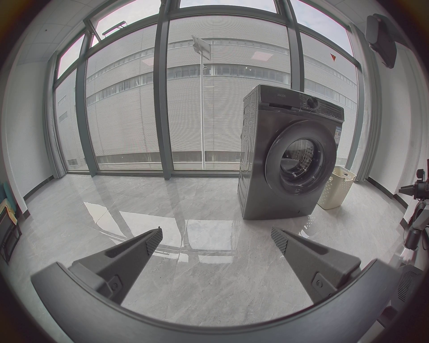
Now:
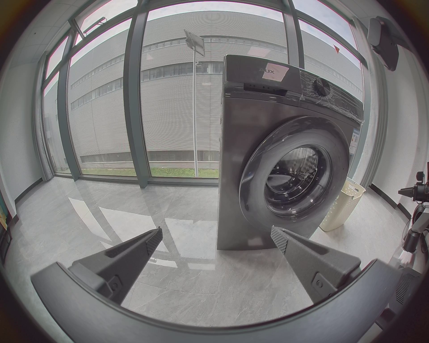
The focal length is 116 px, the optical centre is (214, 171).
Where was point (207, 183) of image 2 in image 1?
[226, 174]
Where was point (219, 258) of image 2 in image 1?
[245, 227]
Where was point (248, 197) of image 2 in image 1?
[270, 169]
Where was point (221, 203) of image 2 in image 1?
[252, 176]
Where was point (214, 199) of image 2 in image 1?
[233, 186]
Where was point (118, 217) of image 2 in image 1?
[150, 203]
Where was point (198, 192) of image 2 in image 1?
[217, 181]
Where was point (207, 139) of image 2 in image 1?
[225, 137]
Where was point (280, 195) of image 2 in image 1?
[288, 174]
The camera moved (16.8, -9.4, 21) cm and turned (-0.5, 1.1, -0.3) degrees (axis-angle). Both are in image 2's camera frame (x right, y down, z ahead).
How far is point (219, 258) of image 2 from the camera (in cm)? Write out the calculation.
Match in image 1: (245, 227)
Lens distortion: too large to triangulate
Depth by eye ≈ 53.3 cm
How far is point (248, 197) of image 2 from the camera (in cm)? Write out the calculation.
Match in image 1: (270, 169)
Lens distortion: small
Corrected for the turn = (270, 169) rotated by (0.5, -1.1, 0.3) degrees = (267, 168)
Parallax in y = 168 - 197 = -29 px
Pixels from centre = 168 - 171 = -3 px
Depth = (focal length · move down - pixels from centre · move ahead) / parallax = (116 · (-9.4) - (-3) · 21) / (-29) = (-1090.4 - (-63)) / (-29) = -1027.4 / (-29) = 35.4 cm
